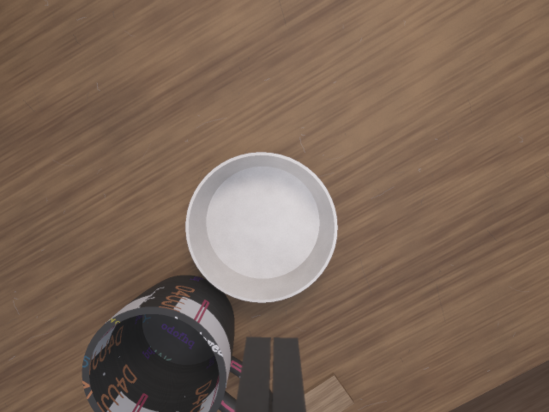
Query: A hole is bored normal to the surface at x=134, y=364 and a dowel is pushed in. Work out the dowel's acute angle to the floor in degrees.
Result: 3
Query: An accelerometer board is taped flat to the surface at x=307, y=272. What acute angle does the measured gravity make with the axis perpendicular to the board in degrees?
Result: 75
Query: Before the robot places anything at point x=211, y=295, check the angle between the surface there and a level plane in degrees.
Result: 86
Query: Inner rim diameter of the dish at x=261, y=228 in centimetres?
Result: 9.6
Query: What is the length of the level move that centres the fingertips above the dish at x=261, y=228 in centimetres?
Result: 2.4
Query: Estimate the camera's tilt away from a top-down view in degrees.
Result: 5
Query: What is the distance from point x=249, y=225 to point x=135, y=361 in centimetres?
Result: 12.3
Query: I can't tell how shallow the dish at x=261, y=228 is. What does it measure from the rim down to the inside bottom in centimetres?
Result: 2.5
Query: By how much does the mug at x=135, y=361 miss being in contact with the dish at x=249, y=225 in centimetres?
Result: 0.7
